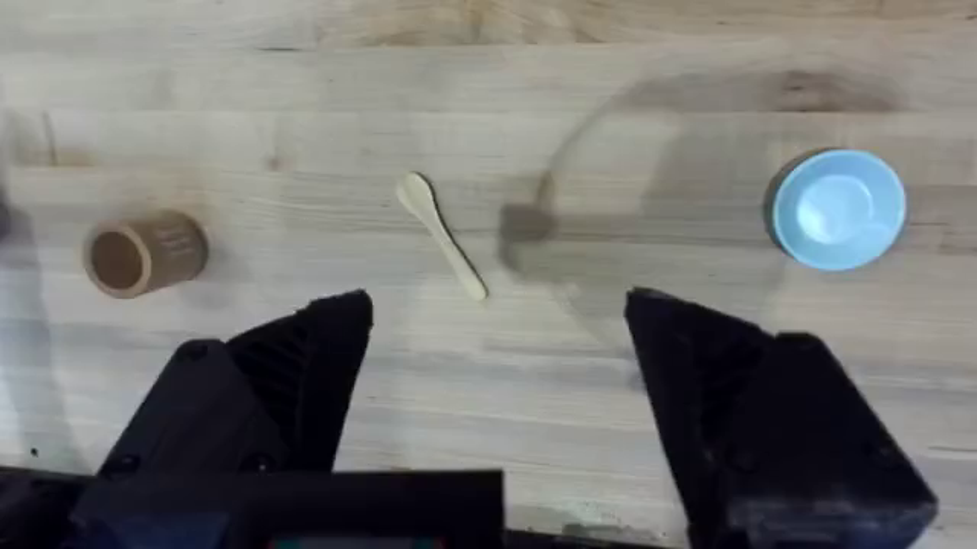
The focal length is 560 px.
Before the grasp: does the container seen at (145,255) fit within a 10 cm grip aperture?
yes
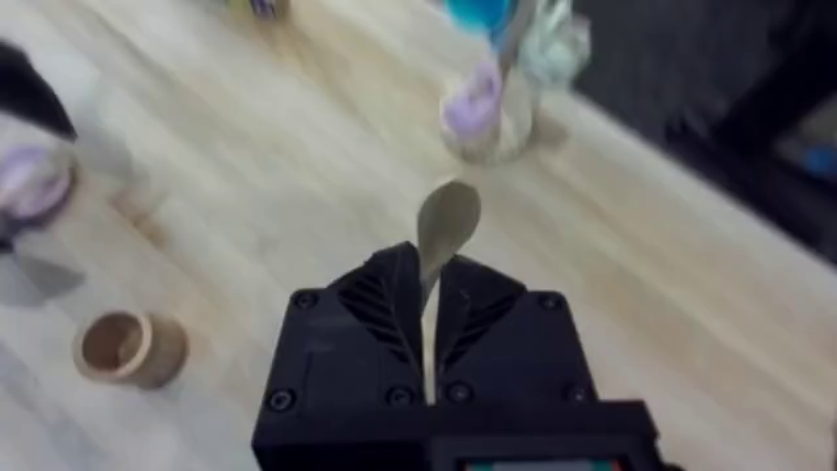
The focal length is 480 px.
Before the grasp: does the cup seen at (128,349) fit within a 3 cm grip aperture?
no
